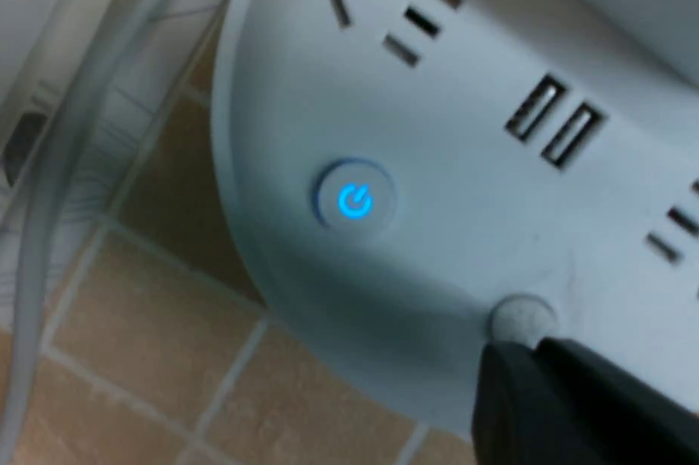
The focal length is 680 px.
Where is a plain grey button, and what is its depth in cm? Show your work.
Pixel: (522, 316)
Edges: (490, 315), (557, 325)
Apparent size = sqrt((557 - 490)**2 + (325 - 315)**2) = 68 px
Physical size ~ 1.3 cm
Depth = focal length * physical size / apparent size = 680 * 1.3 / 68 = 13.0 cm
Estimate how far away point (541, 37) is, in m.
0.126
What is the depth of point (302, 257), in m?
0.138
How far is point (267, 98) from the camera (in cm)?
13.3
